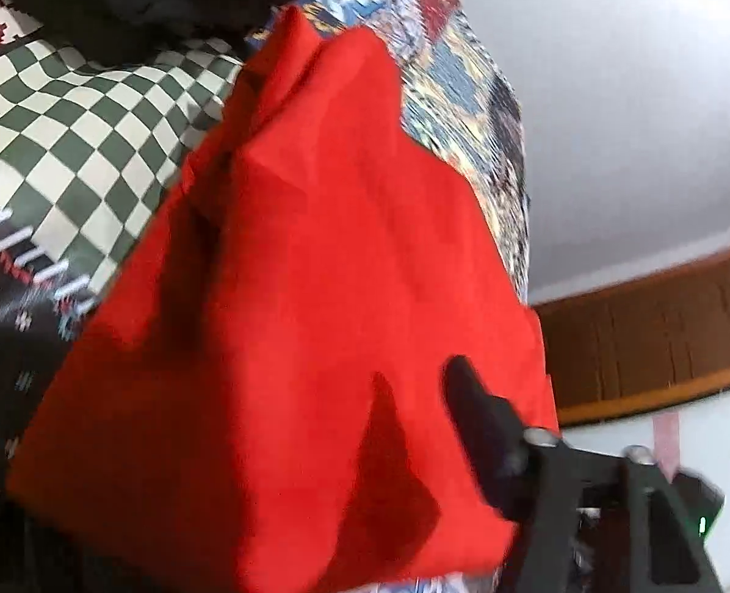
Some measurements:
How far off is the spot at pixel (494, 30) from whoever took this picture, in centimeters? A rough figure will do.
100
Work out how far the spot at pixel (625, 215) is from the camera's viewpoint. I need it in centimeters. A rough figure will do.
151
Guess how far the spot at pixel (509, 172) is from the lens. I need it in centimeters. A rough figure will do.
48
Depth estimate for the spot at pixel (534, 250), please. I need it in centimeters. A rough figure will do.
188
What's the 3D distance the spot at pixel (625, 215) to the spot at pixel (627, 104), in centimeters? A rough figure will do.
63
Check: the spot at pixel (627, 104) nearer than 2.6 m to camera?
yes
